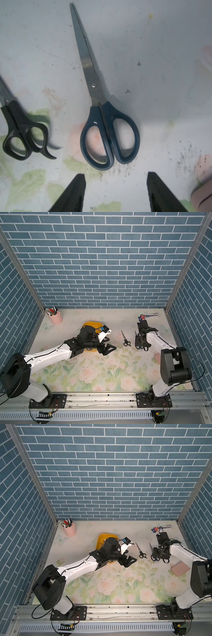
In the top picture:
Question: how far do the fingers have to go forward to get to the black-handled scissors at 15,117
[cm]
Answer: Approx. 5.1 cm.

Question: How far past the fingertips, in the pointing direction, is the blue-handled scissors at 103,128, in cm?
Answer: Approx. 4.9 cm.

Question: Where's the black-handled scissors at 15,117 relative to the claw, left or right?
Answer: Left.

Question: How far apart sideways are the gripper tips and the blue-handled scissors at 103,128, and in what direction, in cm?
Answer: Left by 1.1 cm.

